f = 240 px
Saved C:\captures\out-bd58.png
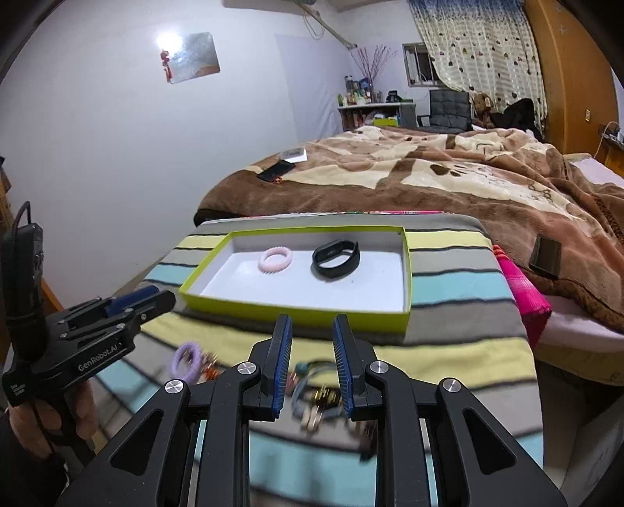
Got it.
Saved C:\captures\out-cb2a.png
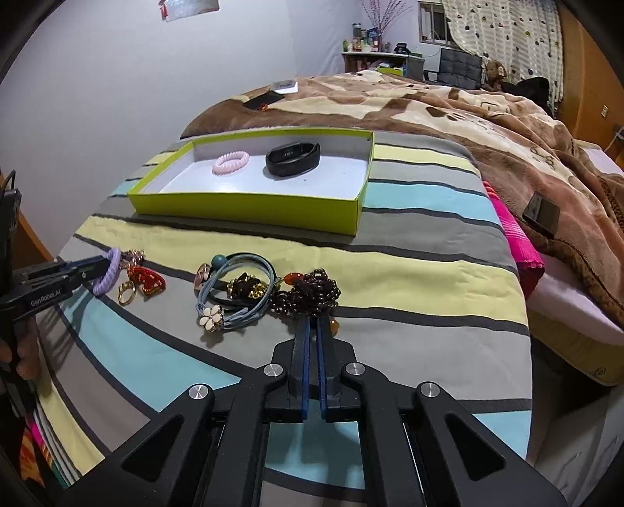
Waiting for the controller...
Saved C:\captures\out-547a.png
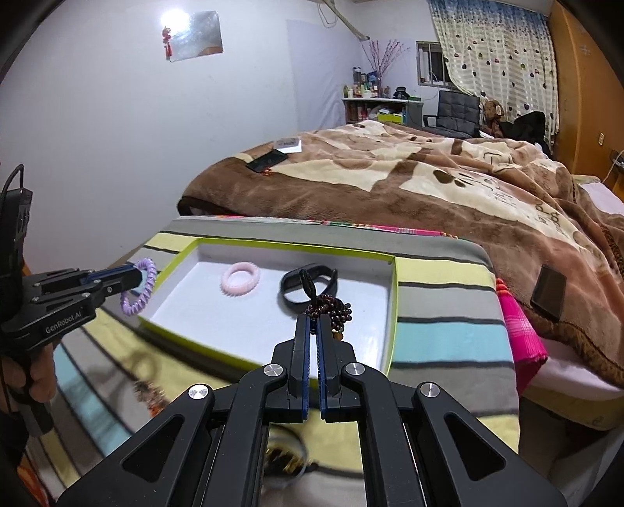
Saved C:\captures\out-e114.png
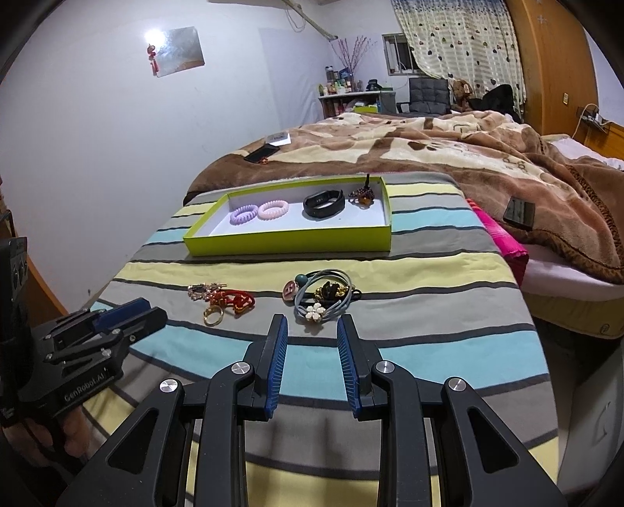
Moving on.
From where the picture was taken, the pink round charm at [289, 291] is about 0.225 m away.
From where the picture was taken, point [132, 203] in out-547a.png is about 1.148 m away.
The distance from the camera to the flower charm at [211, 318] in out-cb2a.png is 0.130 m.
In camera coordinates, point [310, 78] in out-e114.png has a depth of 2.020 m.
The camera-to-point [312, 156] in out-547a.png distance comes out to 0.857 m.
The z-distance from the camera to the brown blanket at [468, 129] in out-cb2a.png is 0.485 m.
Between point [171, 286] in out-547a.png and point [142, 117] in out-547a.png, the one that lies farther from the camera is point [142, 117] in out-547a.png.
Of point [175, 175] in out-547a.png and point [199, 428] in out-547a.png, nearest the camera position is point [199, 428] in out-547a.png.
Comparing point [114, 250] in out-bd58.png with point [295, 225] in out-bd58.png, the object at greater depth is point [114, 250] in out-bd58.png.
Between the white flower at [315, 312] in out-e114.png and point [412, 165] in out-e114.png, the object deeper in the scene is point [412, 165] in out-e114.png.
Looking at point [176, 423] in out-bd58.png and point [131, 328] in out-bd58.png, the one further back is point [131, 328] in out-bd58.png.
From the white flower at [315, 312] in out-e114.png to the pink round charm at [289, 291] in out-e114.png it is 0.041 m.
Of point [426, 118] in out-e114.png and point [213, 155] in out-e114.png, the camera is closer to point [426, 118] in out-e114.png.
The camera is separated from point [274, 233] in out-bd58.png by 0.367 m.
